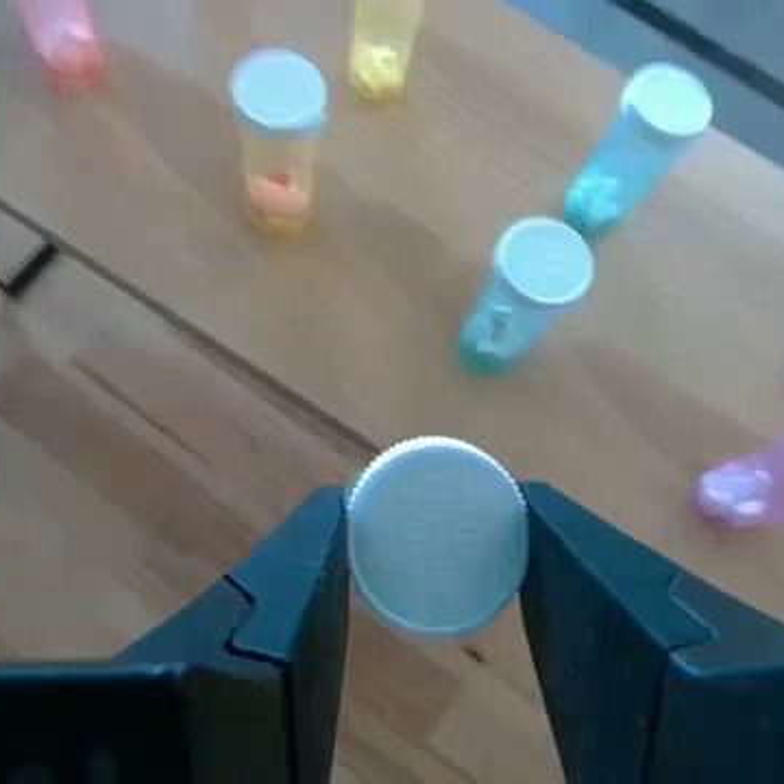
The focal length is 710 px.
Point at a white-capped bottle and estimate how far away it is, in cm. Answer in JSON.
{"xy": [436, 534], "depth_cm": 9.6}
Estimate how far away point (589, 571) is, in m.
0.076
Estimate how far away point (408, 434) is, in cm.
23.7
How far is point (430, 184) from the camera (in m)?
0.271
